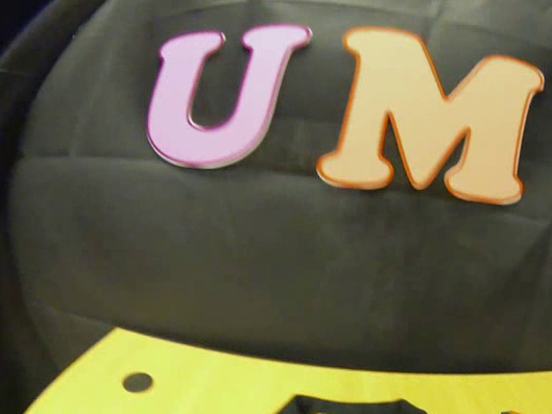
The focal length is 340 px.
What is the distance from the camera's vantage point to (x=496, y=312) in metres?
0.44

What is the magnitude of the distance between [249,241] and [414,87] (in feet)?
1.25

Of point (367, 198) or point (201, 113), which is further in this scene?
point (201, 113)

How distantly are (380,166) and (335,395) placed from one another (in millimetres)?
395

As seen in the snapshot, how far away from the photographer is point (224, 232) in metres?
0.55

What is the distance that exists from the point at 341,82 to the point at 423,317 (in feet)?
1.51

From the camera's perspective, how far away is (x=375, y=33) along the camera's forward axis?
47.6 cm

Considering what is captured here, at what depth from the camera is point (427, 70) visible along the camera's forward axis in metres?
0.45

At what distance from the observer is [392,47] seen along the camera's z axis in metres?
0.47

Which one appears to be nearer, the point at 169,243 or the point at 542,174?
the point at 542,174

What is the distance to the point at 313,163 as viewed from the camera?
516mm

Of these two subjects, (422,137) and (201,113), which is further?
(201,113)

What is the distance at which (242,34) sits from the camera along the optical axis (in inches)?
21.65

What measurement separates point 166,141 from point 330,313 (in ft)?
1.49

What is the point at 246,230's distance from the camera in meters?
0.54

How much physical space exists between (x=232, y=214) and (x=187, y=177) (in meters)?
0.11

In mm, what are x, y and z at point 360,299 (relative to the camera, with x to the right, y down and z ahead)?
(131, 169, 497)

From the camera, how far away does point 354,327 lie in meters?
0.50

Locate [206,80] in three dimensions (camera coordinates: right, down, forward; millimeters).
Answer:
(-152, -259, 567)

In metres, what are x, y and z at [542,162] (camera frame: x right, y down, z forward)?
(0.424, -0.108, 0.416)

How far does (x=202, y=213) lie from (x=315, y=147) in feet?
0.72
